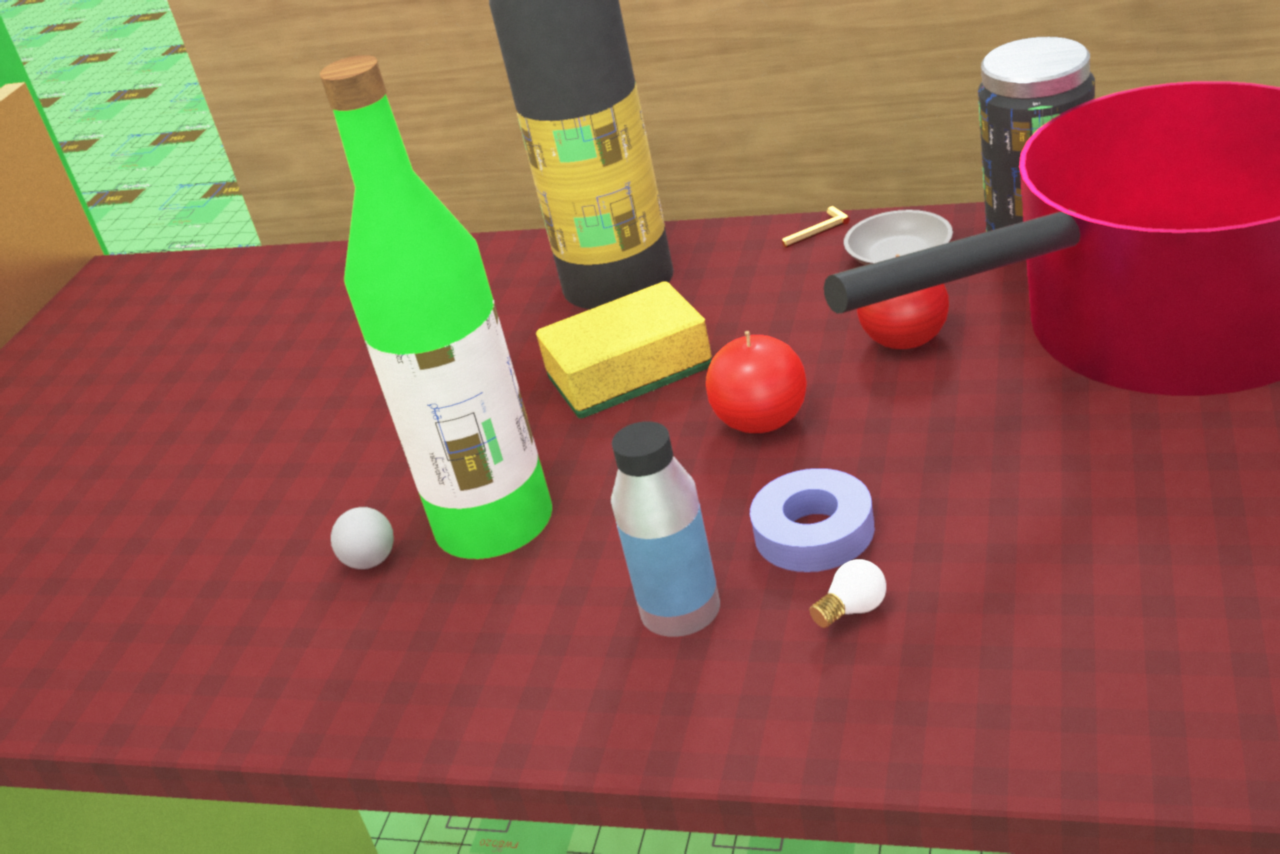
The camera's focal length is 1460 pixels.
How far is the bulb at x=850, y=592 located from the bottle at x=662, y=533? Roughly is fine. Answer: approx. 105 mm
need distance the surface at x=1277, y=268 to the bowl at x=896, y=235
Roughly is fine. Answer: approx. 323 mm
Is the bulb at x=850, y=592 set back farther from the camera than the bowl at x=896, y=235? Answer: no
